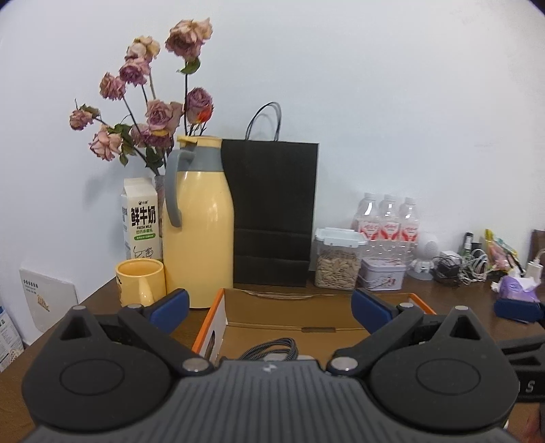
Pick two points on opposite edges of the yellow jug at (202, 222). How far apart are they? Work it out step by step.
Real size ≈ 12.9 cm
Opposite edges: (163, 222), (233, 222)
Apparent size = 233 - 163 = 70 px
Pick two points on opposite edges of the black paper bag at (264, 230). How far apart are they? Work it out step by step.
Real size ≈ 32.5 cm
Opposite edges: (261, 284), (270, 141)
Apparent size = √((270 - 261)² + (284 - 141)²) = 143 px
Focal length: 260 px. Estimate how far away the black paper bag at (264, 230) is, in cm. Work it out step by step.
Depth = focal length · real size / apparent size = 260 · 32.5 / 143 = 59.1 cm
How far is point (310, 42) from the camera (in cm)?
56.7
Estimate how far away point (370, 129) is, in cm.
61.9
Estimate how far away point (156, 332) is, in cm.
7.4
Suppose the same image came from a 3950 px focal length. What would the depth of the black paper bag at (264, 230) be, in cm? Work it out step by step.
Depth = focal length · real size / apparent size = 3950 · 32.5 / 143 = 897.7 cm
